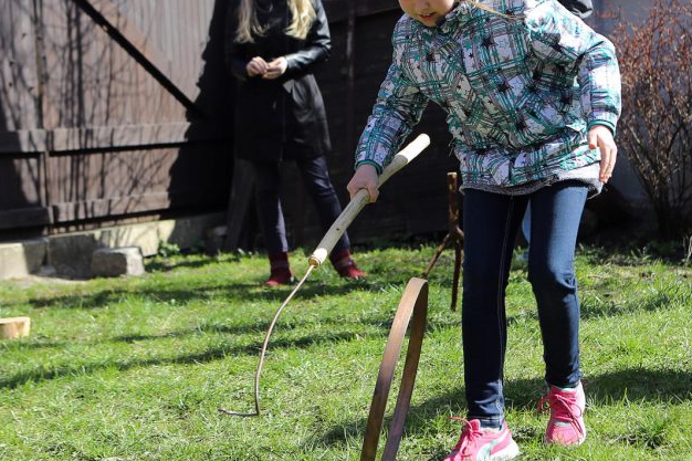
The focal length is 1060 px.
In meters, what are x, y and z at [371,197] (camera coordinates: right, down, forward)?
(0.08, -0.10, 3.30)

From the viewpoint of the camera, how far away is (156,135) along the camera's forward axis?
9262mm

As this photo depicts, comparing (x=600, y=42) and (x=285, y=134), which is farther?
(x=285, y=134)

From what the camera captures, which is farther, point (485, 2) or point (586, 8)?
point (586, 8)

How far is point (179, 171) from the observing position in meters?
9.56

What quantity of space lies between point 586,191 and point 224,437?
5.04ft

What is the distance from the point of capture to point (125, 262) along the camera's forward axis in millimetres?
8166

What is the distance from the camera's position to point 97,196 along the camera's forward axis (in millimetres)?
8933

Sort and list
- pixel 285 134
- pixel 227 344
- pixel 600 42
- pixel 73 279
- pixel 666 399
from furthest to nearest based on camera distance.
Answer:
1. pixel 73 279
2. pixel 285 134
3. pixel 227 344
4. pixel 666 399
5. pixel 600 42

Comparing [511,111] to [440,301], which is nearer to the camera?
[511,111]

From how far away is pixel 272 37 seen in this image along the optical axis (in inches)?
263

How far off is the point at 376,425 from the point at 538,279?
715 millimetres

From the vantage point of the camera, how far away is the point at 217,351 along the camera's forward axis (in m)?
5.04

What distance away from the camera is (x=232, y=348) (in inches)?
199

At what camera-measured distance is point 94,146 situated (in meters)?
8.78

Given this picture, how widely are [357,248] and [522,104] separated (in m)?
5.27

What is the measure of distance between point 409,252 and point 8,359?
3476mm

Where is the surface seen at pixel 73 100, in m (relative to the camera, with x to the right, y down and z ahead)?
(-2.23, -1.07, 8.63)

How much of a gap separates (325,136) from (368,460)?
4021 millimetres

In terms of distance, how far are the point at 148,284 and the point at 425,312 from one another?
168 inches

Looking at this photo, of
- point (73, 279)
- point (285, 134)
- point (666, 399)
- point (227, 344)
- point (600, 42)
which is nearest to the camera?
point (600, 42)

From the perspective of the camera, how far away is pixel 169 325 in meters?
5.78

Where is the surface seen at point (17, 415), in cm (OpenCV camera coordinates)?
(-129, 73, 421)
